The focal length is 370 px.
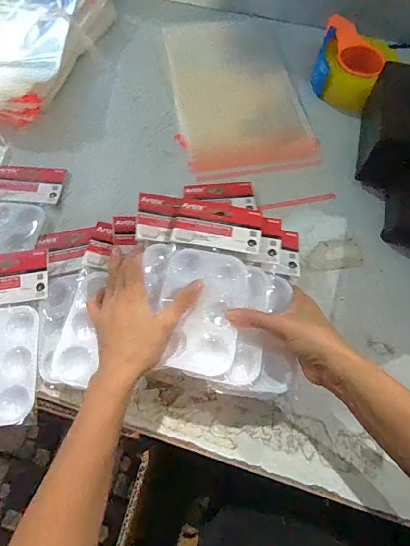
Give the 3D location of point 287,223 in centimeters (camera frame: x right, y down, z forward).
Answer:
(11.5, -7.1, 51.1)

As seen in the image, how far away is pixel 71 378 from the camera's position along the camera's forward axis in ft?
1.29

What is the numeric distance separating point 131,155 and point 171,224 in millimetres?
196

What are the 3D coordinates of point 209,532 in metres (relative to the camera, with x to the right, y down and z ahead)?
(0.005, 0.322, 0.504)

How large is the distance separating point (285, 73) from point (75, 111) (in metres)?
0.37

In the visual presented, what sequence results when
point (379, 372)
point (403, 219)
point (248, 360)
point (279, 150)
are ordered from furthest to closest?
point (279, 150), point (403, 219), point (248, 360), point (379, 372)

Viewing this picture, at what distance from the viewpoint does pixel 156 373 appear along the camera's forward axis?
430mm

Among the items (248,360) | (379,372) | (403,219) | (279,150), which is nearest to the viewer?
(379,372)

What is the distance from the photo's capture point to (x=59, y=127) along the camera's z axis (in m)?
0.56

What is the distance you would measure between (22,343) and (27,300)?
0.161 ft

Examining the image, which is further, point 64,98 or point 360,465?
point 64,98

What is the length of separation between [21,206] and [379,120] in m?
0.52

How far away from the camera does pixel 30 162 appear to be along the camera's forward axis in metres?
0.53

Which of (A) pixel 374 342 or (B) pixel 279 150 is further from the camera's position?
(B) pixel 279 150

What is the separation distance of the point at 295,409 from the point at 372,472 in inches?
3.65

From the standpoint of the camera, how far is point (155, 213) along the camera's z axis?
1.411ft

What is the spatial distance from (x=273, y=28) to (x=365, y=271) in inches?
20.76

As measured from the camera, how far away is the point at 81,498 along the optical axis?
0.993 ft

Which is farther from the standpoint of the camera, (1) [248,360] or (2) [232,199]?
(2) [232,199]

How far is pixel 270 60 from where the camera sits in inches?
25.33

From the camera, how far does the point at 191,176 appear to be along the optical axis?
1.781 ft

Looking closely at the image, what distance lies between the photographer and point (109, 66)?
61.3cm

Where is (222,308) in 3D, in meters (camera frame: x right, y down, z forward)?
(0.018, 0.035, 0.386)
